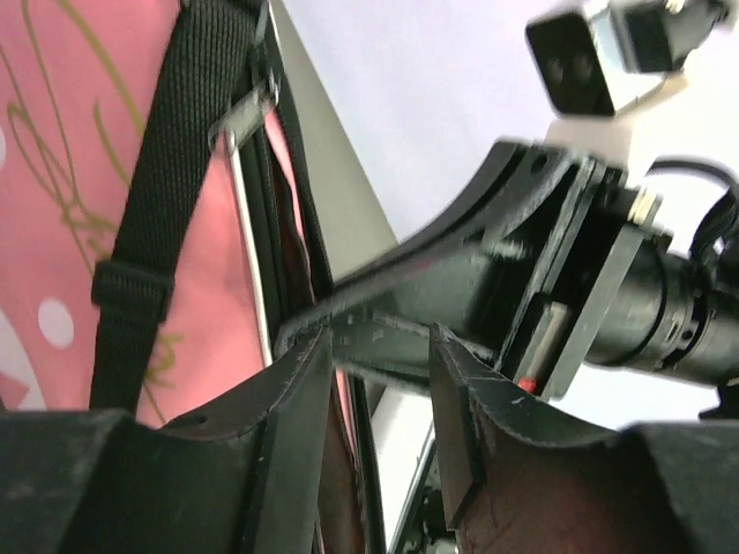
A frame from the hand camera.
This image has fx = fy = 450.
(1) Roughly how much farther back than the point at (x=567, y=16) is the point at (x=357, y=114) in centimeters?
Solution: Around 50.3 centimetres deeper.
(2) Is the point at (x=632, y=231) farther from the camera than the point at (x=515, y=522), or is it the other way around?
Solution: The point at (x=632, y=231) is further away.
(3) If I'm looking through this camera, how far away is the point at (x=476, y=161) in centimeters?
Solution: 63.1 centimetres, roughly.
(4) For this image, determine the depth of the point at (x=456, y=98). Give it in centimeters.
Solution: Close to 59.6 centimetres.
